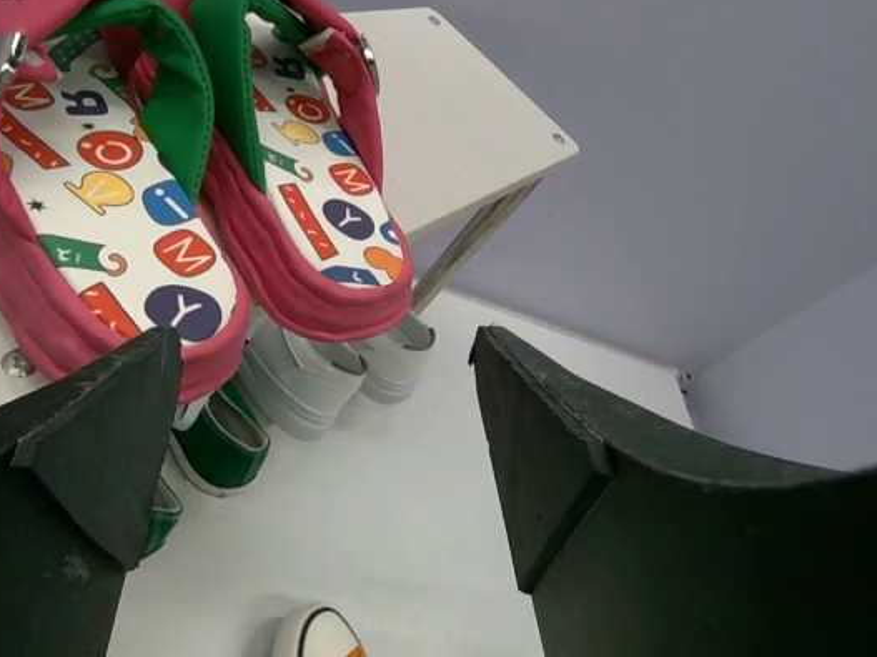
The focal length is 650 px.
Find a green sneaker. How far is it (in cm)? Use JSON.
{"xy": [220, 453], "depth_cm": 48.6}
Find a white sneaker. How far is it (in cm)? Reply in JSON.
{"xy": [312, 631], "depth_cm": 49.1}
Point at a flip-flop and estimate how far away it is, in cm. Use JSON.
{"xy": [79, 223], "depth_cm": 23.1}
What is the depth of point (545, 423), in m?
0.099
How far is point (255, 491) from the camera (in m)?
0.598
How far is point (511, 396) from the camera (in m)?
0.119
